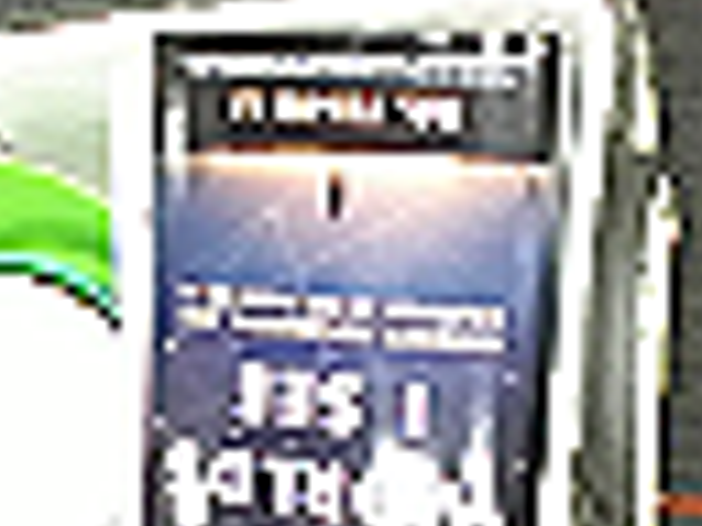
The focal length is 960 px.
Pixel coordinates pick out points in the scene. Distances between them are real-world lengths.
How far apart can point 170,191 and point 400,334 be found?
110mm

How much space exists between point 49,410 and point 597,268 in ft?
0.83

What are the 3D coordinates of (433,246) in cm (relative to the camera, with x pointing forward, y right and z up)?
(34.8, 3.0, 0.5)

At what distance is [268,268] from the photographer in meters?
0.37

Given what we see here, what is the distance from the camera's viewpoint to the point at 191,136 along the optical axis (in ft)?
1.25

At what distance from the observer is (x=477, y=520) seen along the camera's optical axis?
0.35m

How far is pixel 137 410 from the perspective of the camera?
1.304ft

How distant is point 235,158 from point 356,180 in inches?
1.96

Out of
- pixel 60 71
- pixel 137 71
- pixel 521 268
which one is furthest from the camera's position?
pixel 60 71

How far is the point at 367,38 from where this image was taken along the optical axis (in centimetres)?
35.5

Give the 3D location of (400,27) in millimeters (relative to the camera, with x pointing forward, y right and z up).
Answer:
(353, 18, 84)

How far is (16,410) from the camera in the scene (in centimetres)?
43.2

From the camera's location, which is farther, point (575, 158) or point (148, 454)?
point (148, 454)

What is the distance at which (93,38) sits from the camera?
0.46 meters

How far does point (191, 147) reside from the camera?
379mm

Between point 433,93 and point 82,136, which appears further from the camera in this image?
point 82,136

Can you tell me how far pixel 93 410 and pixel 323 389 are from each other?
12.5cm

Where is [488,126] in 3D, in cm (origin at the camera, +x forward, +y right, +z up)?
(34.4, 4.8, 4.8)

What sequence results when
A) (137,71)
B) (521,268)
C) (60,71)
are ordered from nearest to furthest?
(521,268)
(137,71)
(60,71)

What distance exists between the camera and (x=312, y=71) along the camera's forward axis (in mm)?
361

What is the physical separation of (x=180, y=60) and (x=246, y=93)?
0.03 m

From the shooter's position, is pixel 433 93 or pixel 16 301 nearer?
pixel 433 93

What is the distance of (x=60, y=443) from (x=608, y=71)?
282 mm
